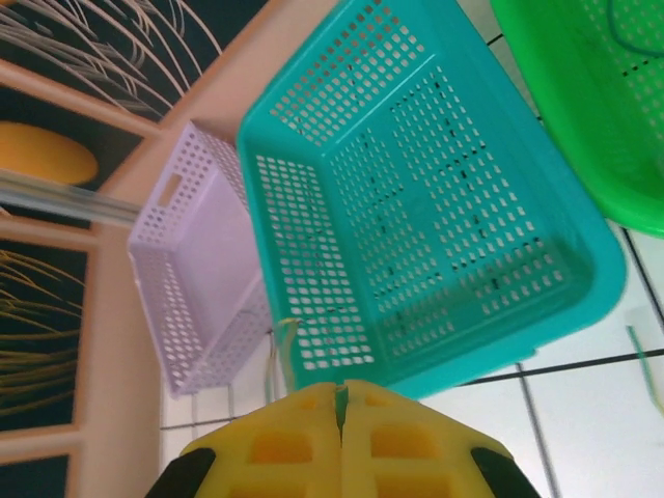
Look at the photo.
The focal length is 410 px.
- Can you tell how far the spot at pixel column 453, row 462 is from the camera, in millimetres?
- The camera is 59 mm from the spot at pixel column 453, row 462.
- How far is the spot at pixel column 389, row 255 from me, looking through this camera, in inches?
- 17 in or so.
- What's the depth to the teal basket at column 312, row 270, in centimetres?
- That's 42 cm.
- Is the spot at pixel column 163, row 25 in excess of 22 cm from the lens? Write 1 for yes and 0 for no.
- 1
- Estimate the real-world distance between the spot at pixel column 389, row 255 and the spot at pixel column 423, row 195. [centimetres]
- About 7 cm, straight-line.
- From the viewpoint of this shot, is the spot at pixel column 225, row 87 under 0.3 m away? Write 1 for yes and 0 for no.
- 0
